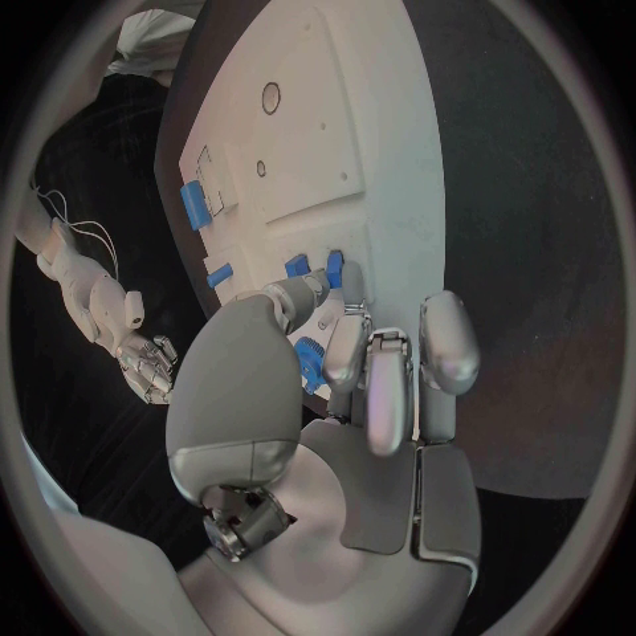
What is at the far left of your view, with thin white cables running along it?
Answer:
A robotic arm and hand
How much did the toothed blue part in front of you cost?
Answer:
I can't tell what it cost just from looking at it.
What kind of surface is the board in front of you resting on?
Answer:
It's resting on a pale, smooth tabletop with a curved edge.
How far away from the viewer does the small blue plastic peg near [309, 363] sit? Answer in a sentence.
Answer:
The camera is separated from the small blue plastic peg near [309, 363] by 21.8 cm.
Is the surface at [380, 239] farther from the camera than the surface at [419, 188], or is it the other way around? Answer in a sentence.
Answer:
Looking at the surface at [380, 239] and the surface at [419, 188], the one further back is the surface at [380, 239].
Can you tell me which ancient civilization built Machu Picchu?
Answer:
Machu Picchu was built by the Inca in the 15th century.
